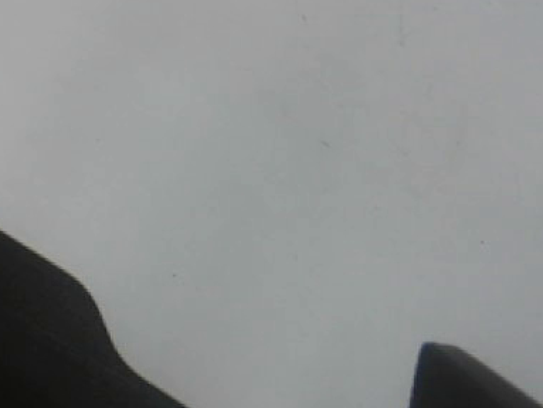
Prompt: What's the z-distance of the spot at (505, 55) from the camera, in centimetres?
Response: 42.6

Prompt: Depth reading at the spot at (217, 259), in centimetres?
Response: 37.6

Prompt: If I'm looking through this camera, how far away is the spot at (29, 106), in centimetres?
Response: 39.1

Prompt: What's the depth to the spot at (13, 21), in centimetres?
Response: 40.4

Prompt: What is the depth value of the spot at (129, 354), in centimetres?
Response: 36.1

Prompt: how far away is the spot at (484, 322) from the camera in this shot
Give it in centimetres.
Response: 38.0

Prompt: What's the range from the camera to the spot at (298, 388), in centimetres?
Response: 36.1

